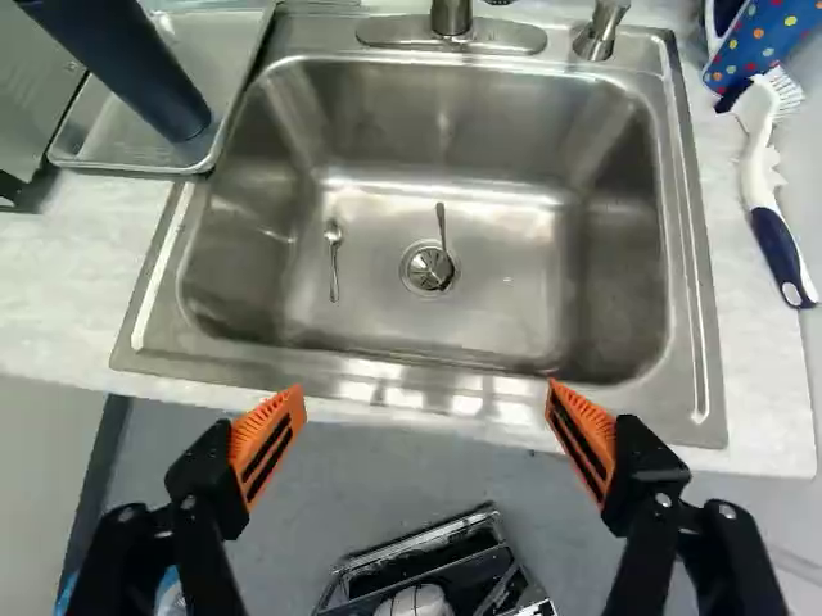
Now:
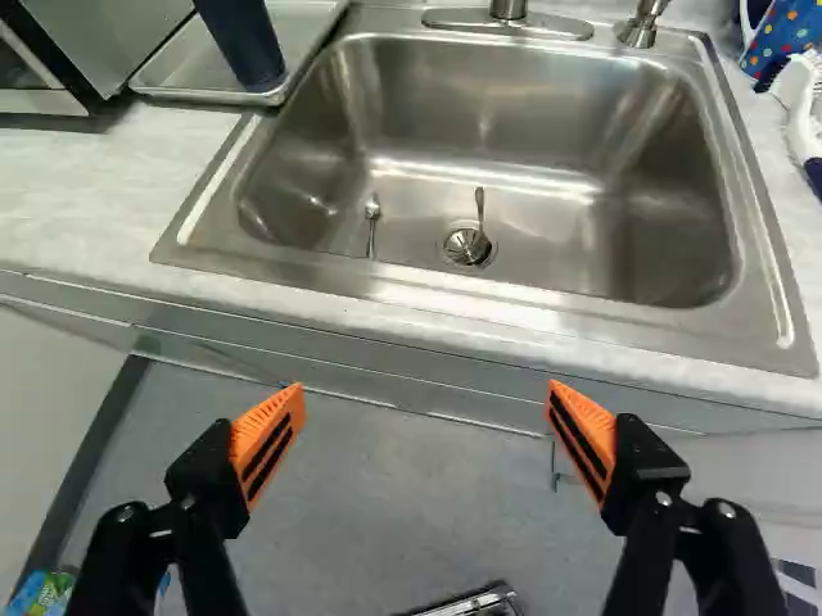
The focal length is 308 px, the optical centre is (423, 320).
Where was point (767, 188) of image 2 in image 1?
[708, 237]
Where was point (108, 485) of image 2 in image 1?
[122, 487]
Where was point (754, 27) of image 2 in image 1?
[720, 36]
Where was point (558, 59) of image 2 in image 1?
[508, 78]
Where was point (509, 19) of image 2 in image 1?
[452, 35]
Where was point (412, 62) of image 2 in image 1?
[352, 83]
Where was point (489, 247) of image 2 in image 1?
[453, 268]
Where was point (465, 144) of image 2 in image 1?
[421, 161]
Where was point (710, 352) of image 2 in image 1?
hidden
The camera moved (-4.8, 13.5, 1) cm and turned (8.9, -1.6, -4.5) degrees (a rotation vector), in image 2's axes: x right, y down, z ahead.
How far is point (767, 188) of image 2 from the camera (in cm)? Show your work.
In image 1: (708, 237)
Lens distortion: too large to triangulate
Depth by eye ≈ 32.6 cm
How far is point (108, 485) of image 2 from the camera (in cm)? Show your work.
In image 1: (122, 487)
Lens distortion: too large to triangulate
Depth by eye ≈ 99.5 cm
